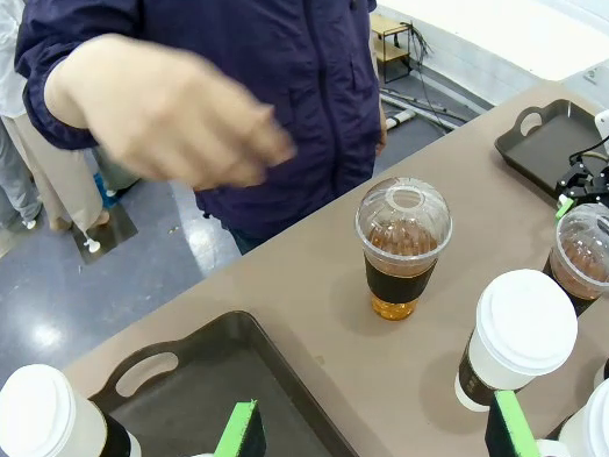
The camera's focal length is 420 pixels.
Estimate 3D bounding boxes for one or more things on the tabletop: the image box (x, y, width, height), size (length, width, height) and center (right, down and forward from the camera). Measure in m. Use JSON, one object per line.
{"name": "clear plastic cup", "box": [356, 178, 97, 143], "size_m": [0.086, 0.064, 0.176], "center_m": [0.098, 0.038, 0.429]}

